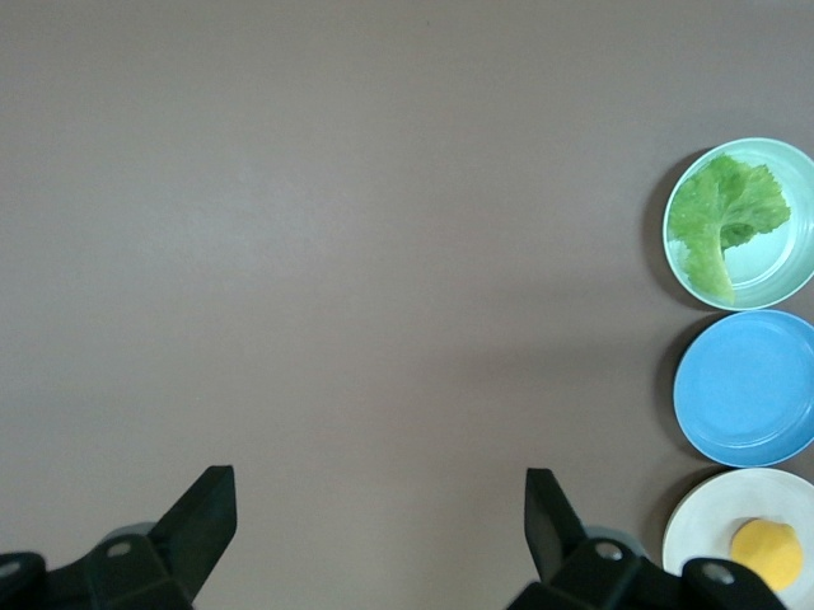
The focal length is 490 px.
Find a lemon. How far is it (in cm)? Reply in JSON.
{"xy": [767, 552], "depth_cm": 60.5}
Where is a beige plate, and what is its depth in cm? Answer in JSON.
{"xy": [700, 528], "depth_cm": 62.4}
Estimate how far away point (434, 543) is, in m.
0.642
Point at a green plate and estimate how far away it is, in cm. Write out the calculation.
Pixel: (789, 273)
Opposite edges: (738, 140), (738, 310)
Span in pixels = 310 − 140 = 170 px
Physical span ≈ 19.9 cm
Depth = focal length × physical span / span in pixels = 490 × 19.9 / 170 = 57.4 cm
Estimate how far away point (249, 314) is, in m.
0.606
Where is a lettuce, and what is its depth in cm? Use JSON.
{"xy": [728, 210], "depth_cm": 56.9}
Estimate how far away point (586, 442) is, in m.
0.626
